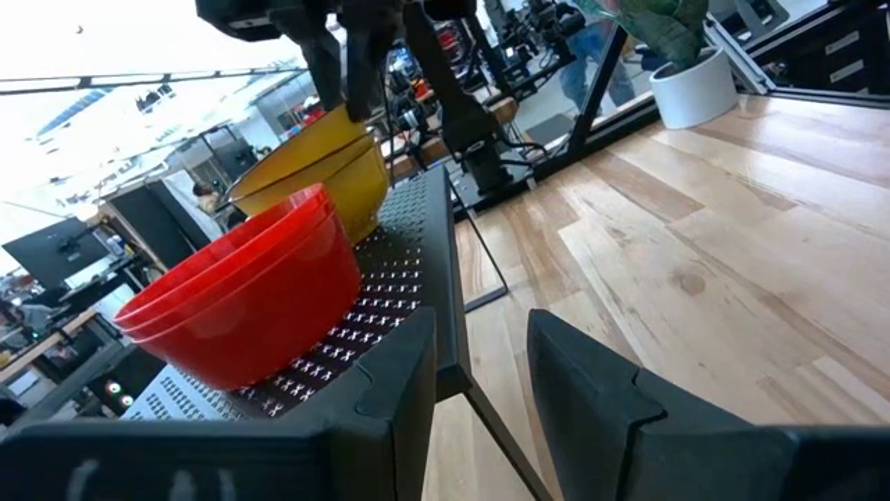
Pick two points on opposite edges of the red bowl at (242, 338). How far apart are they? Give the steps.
Physical span ≈ 9.0 cm
Edge pixels: (185, 370), (354, 259)
Apparent span = sqrt((354 - 185)^2 + (370 - 259)^2) = 202 px
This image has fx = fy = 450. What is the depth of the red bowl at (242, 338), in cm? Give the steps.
Distance = focal length * physical span / apparent span = 450 * 9.0 / 202 = 20.0 cm
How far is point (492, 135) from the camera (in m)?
0.708
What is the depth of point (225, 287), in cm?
18.0
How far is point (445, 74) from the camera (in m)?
0.637
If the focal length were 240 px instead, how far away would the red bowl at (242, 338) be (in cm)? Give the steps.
Distance = focal length * physical span / apparent span = 240 * 9.0 / 202 = 10.7 cm
